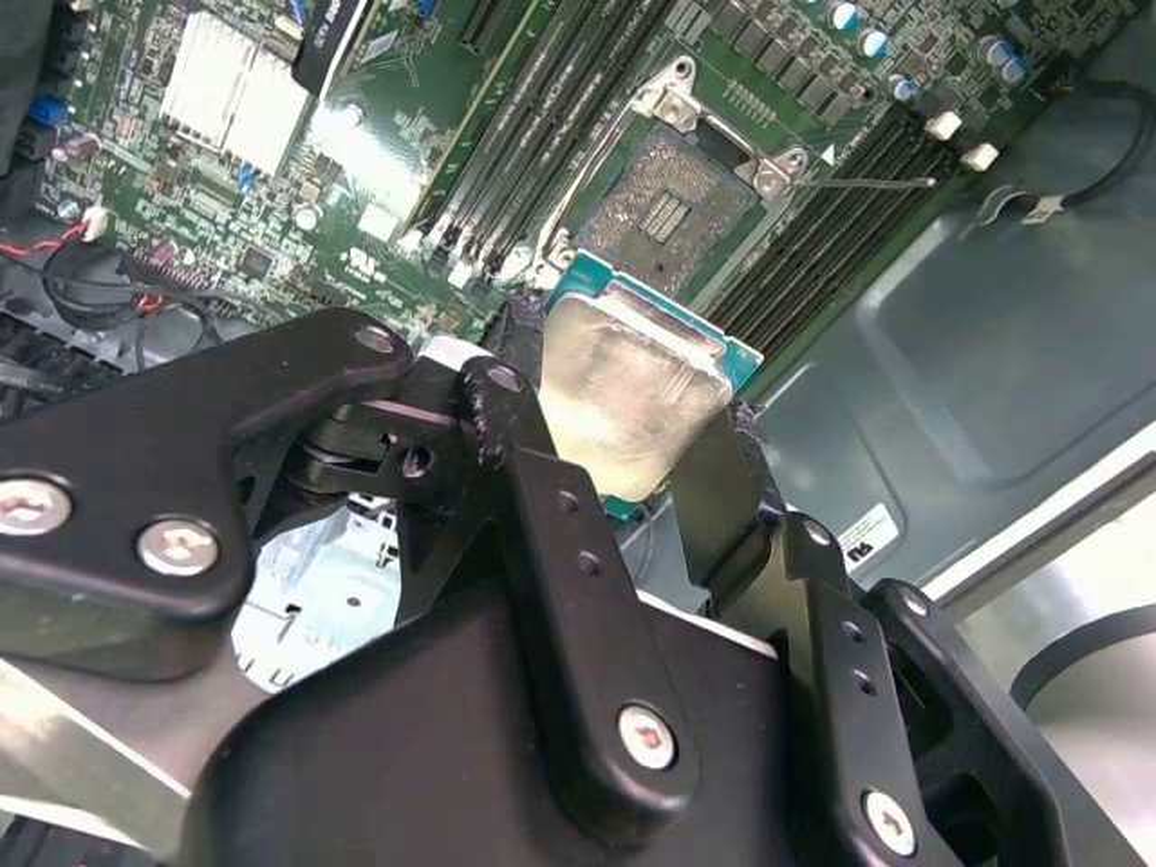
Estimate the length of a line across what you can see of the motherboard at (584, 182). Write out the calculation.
Real size ≈ 36.8 cm
Opposite edges: (44, 182), (972, 182)
Size in pixels = 972 - 44 = 928 px
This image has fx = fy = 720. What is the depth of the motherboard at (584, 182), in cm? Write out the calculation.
Depth = focal length * real size / size in pixels = 720 * 36.8 / 928 = 28.6 cm
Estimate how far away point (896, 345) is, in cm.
27.7
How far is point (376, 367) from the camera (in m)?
0.099
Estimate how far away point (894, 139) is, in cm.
26.9
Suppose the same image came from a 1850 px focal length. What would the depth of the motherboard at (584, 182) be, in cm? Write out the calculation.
Depth = focal length * real size / size in pixels = 1850 * 36.8 / 928 = 73.4 cm
